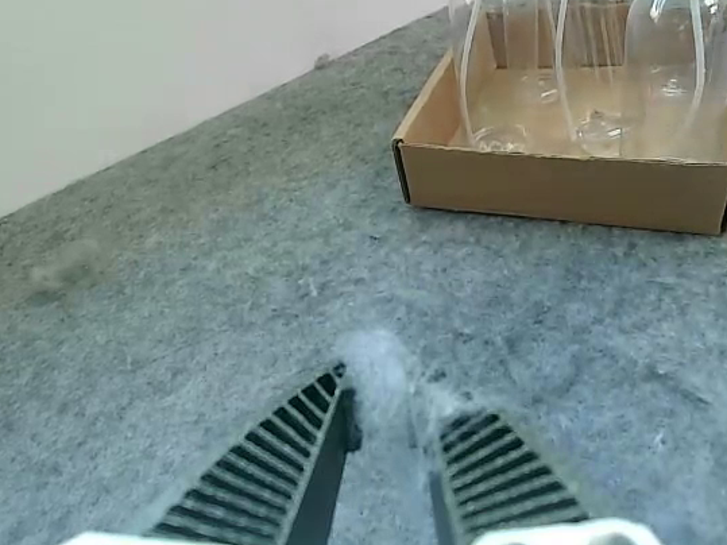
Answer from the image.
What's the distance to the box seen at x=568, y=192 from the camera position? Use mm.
Around 277 millimeters.
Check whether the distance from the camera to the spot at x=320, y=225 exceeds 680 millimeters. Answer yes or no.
No.
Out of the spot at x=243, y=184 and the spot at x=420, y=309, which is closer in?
The spot at x=420, y=309.
